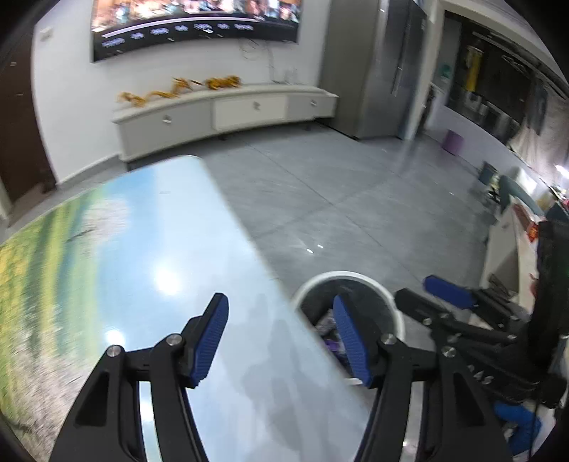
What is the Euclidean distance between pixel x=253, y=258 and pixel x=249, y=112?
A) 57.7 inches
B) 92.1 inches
A)
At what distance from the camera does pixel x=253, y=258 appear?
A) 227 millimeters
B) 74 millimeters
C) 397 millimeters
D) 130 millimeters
A)
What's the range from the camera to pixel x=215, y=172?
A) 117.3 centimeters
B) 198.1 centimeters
A)
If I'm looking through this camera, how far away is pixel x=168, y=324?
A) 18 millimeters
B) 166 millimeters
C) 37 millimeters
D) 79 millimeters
B)
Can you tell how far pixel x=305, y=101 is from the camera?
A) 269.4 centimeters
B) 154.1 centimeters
B)
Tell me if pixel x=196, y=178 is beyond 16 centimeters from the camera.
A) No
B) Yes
B)
